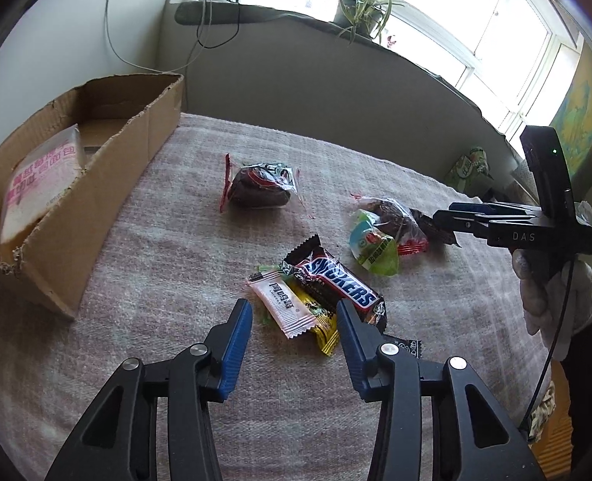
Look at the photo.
Query: How far back from the lens is the spot at (184, 146)?
Result: roughly 215 mm
Query: Is the spot at (347, 59) nearer to the camera than the spot at (456, 207), or the other way round?
Result: the spot at (456, 207)
Query: How far is the spot at (160, 403) from me, looking through this camera?
Result: roughly 84 mm
